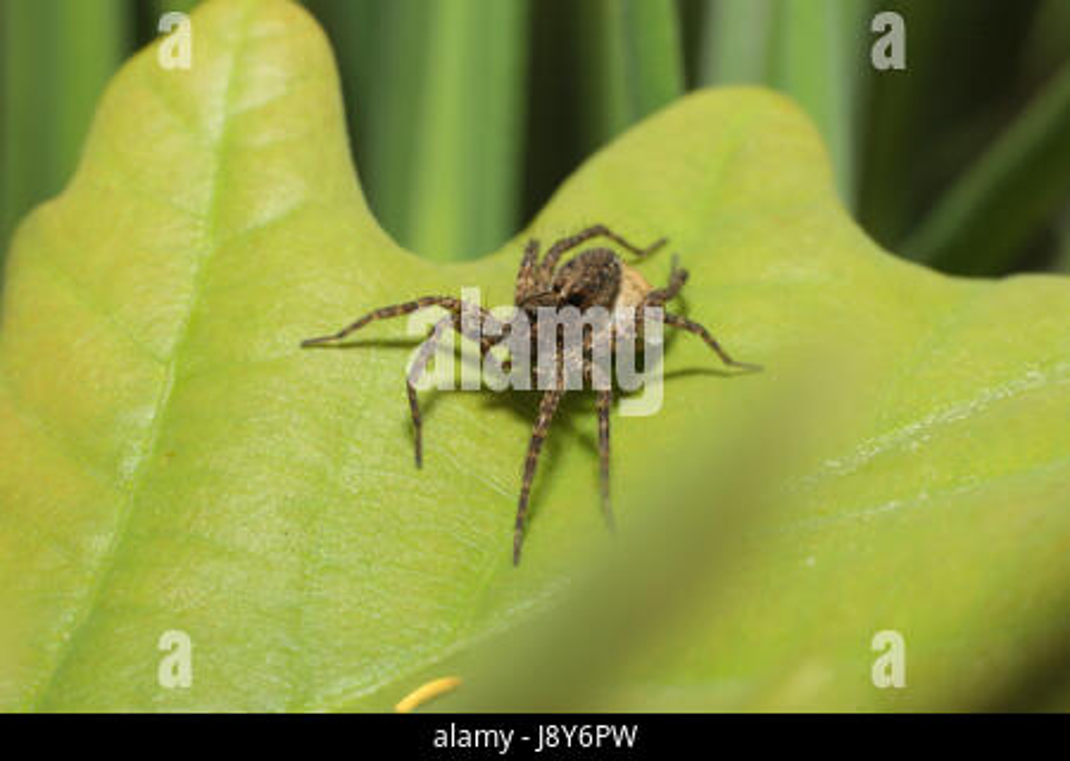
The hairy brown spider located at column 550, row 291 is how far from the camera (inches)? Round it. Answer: 3
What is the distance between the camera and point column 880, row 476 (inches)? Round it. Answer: 2
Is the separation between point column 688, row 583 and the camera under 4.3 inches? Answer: yes
